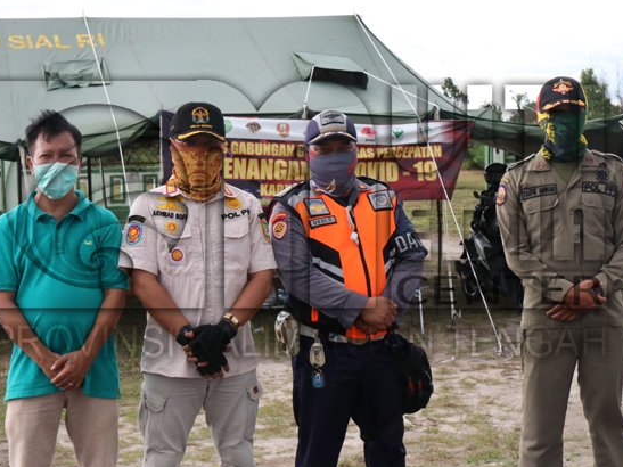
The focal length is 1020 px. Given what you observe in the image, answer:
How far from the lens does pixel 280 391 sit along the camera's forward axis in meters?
7.67

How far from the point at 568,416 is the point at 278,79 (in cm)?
577

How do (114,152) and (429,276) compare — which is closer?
(114,152)

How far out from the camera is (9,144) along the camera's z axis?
9499 millimetres

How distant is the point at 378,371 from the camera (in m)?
3.85

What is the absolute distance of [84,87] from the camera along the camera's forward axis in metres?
10.5

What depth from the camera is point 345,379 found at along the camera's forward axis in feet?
12.5

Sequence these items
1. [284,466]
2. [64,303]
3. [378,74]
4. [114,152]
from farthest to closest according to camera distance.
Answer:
1. [378,74]
2. [114,152]
3. [284,466]
4. [64,303]

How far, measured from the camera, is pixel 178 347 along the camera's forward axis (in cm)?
366

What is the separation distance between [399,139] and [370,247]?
5.83 meters

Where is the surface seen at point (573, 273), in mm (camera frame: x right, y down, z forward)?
(1039, 160, 4052)

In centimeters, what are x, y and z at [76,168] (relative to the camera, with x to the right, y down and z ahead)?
(-86, -24, 372)

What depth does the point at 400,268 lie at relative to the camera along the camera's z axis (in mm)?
3907

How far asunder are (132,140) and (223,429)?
633cm

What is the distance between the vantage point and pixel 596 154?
415 centimetres

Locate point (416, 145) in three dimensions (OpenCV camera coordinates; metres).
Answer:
(1.00, -0.84, 9.67)

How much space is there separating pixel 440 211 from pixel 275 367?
9.22 feet

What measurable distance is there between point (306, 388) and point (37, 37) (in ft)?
28.9

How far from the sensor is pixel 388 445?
12.9 feet

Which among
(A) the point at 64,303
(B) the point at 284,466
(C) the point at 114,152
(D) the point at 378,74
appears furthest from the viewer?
(D) the point at 378,74

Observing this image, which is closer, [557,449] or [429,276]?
[557,449]

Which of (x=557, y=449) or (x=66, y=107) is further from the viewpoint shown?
(x=66, y=107)

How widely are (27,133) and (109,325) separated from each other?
33.3 inches
